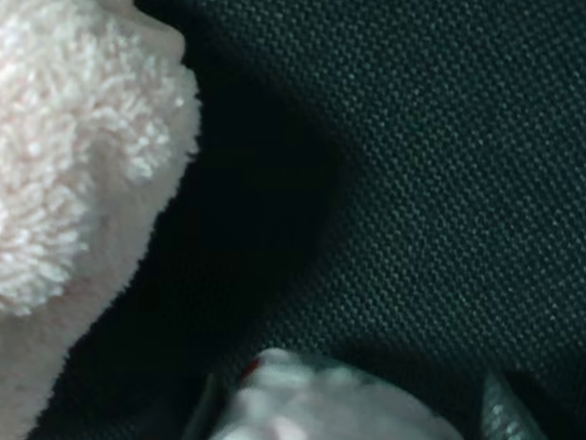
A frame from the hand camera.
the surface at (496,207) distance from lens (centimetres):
15.9
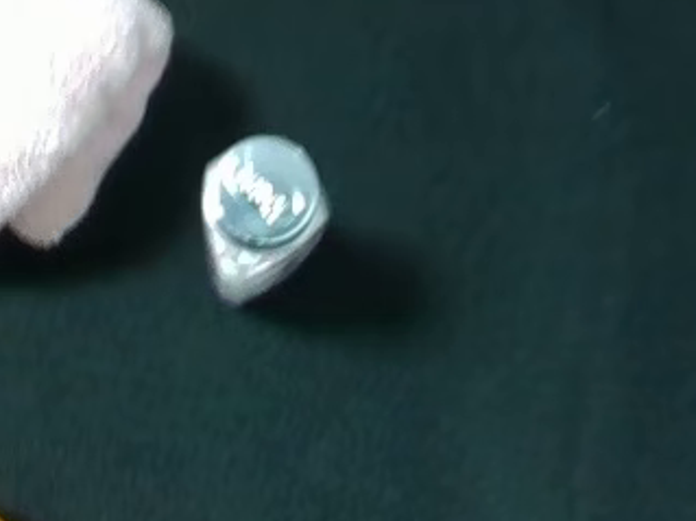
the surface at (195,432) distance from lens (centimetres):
45.0
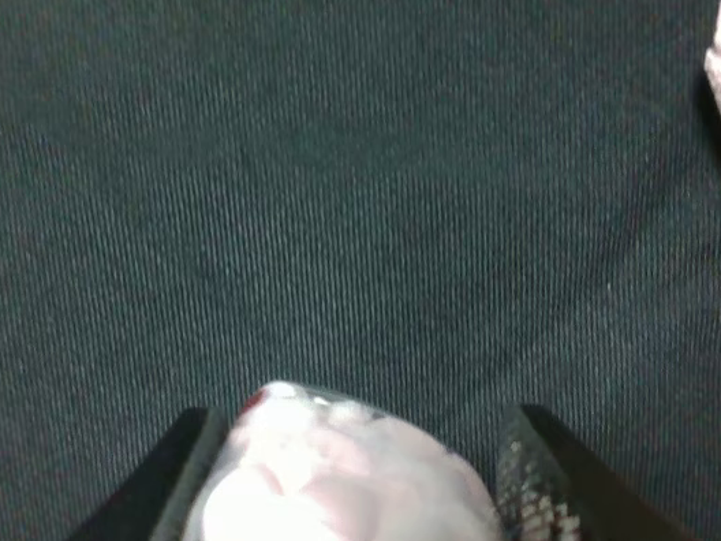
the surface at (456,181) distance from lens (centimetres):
27.3
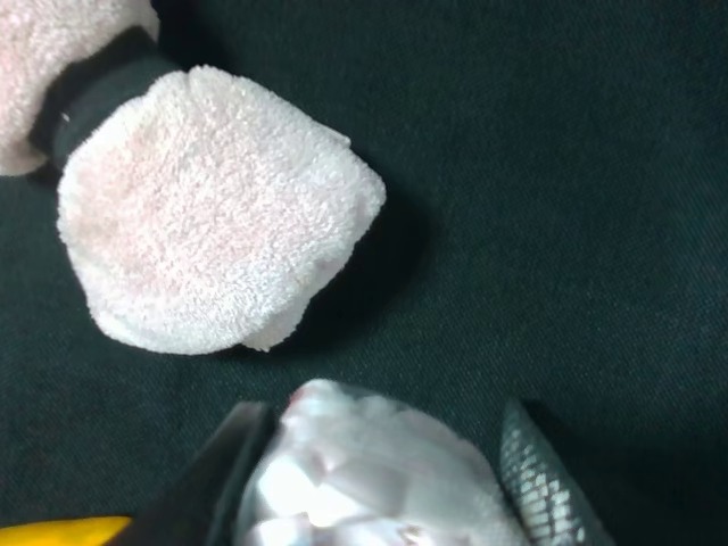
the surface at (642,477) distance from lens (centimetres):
30.2
